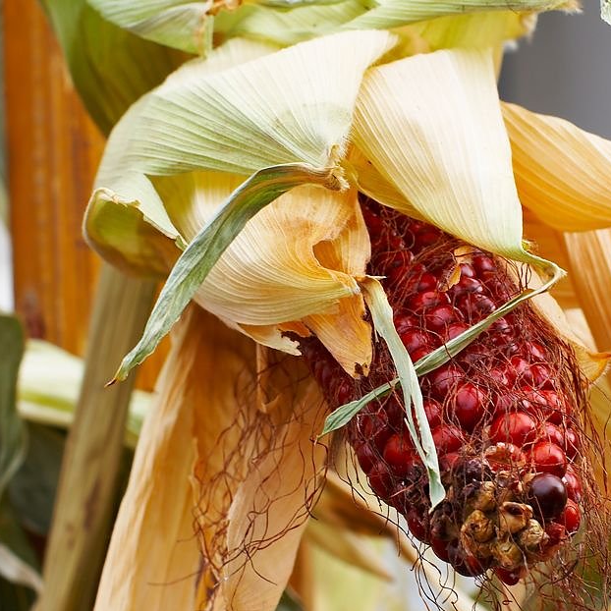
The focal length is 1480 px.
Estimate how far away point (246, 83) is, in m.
0.305
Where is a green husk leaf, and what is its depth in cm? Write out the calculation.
Location: (406, 384)
Edges: (371, 278), (442, 499)
Size in pixels = √((442 - 371)² + (499 - 278)²) = 232 px
True size ≈ 4.2 cm
Depth = focal length × true size / size in pixels = 1480 × 4.2 / 232 = 26.8 cm
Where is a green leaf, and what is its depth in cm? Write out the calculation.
Location: (442, 351)
Edges: (319, 435), (562, 270)
Size in pixels = √((562 - 319)² + (435 - 270)²) = 294 px
True size ≈ 5.4 cm
Depth = focal length × true size / size in pixels = 1480 × 5.4 / 294 = 27.2 cm
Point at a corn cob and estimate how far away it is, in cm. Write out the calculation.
Location: (466, 407)
Edges: (387, 207), (524, 573)
Size in pixels = √((524 - 387)² + (573 - 207)²) = 391 px
True size ≈ 7.5 cm
Depth = focal length × true size / size in pixels = 1480 × 7.5 / 391 = 28.4 cm
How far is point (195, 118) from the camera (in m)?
0.309
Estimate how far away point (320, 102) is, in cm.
29.1
